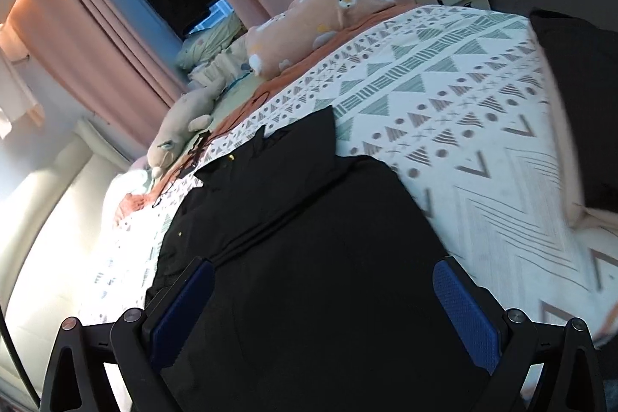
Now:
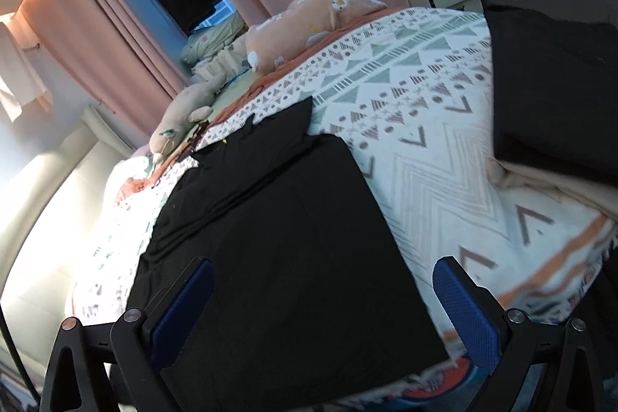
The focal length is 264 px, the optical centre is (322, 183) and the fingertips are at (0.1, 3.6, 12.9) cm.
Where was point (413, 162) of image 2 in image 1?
[479, 197]
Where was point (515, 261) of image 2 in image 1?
[592, 312]
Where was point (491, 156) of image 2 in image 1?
[578, 201]
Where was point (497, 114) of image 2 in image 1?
[577, 147]
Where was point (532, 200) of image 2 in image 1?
[604, 242]
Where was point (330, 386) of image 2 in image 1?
out of view
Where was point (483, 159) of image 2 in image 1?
[559, 197]
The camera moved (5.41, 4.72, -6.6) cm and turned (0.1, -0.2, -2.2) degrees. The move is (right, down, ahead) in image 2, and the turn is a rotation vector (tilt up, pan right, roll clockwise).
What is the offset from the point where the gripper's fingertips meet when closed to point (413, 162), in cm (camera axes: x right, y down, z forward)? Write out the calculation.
Match in image 1: (479, 197)
Lens distortion: too large to triangulate
Estimated depth ≈ 30.8 cm
Right of the camera ≈ 11.2 cm
Down from the camera ≈ -2.6 cm
Offset = (right, down, depth) - fingertips = (11.2, -2.6, 30.8) - (0.1, 3.6, 12.9) = (11.1, -6.2, 17.9) cm
If I closed now, would that point be between the fingertips? no
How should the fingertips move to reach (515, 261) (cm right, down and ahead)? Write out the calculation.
Match in image 1: (592, 312)
Lens distortion: too large to triangulate
Estimated depth ≈ 17.1 cm
Right of the camera ≈ 16.2 cm
Down from the camera ≈ 6.6 cm
Offset = (right, down, depth) - fingertips = (16.2, 6.6, 17.1) - (0.1, 3.6, 12.9) = (16.1, 3.0, 4.2) cm
If I closed now, would that point be between the fingertips? no
